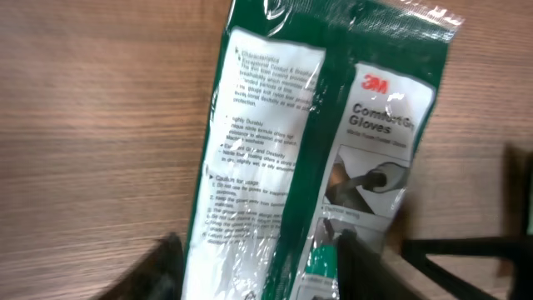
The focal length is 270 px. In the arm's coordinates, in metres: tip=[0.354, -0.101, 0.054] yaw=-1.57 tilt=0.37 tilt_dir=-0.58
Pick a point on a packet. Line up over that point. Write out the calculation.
Packet: pixel (330, 69)
Where the gripper would land: (243, 194)
Gap right in the picture ≈ 0.050 m
Gap up in the picture ≈ 0.071 m
Picture right, in the arm's axes = (cos(yaw), sin(yaw)) = (cos(-1.57), sin(-1.57)) = (0.001, -1.000)
Picture up, in the arm's axes = (-sin(yaw), cos(yaw)) = (1.000, 0.001)
Move = gap right × picture right + gap up × picture up = 0.050 × (0.001, -1.000) + 0.071 × (1.000, 0.001) = (0.071, -0.050) m
Goal = tip + move = (0.354, -0.101) + (0.071, -0.050) = (0.425, -0.151) m
Length of the move = √(0.071² + (-0.050)²) = 0.087 m
Lined up already (within 0.02 m)? 0.087 ≥ 0.02, so no
